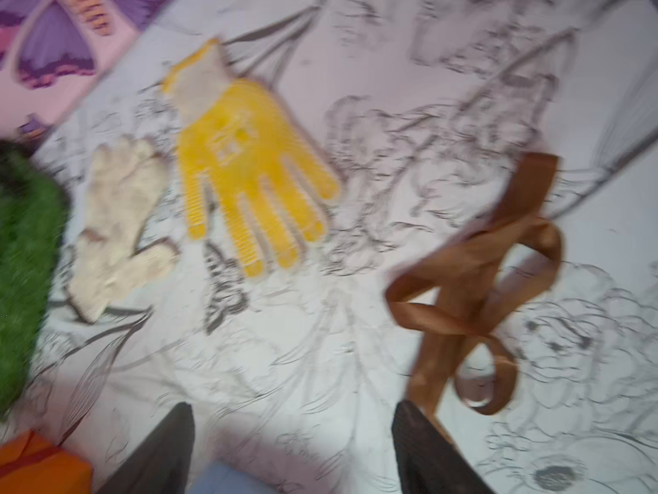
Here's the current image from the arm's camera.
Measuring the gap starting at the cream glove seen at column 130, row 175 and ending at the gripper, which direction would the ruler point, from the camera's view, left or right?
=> Right
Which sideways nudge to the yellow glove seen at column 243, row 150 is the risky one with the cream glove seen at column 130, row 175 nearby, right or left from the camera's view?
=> Left
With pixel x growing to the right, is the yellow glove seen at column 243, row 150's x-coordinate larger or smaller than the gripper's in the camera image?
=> Smaller
